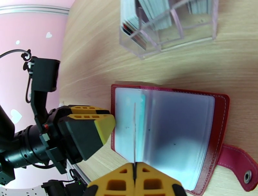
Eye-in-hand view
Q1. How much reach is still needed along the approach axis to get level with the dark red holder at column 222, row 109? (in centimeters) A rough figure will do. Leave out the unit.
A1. 2

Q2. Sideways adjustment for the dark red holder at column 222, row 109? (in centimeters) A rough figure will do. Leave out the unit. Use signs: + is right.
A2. 7

